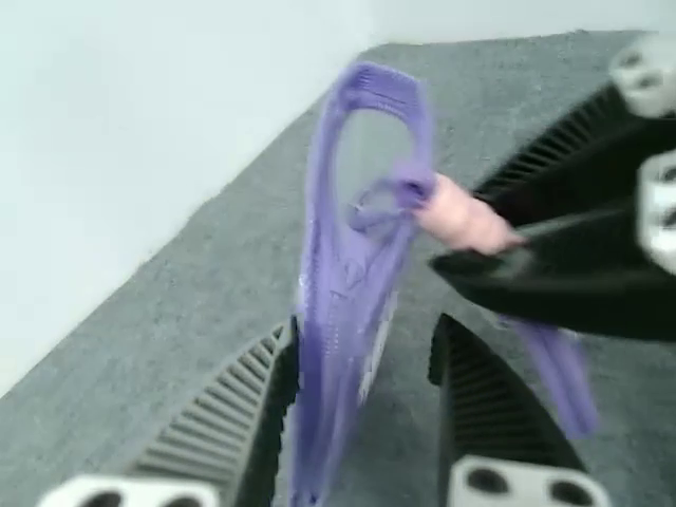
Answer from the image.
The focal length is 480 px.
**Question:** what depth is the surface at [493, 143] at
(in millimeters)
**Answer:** 464 mm

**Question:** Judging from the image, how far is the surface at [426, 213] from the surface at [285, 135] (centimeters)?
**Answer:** 51.1 cm

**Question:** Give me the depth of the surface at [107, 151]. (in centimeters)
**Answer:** 47.0 cm

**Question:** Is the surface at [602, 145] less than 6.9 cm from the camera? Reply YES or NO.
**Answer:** NO

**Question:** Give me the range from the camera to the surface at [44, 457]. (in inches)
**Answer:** 14.3 in

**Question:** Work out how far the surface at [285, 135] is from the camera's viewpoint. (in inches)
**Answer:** 24.6 in

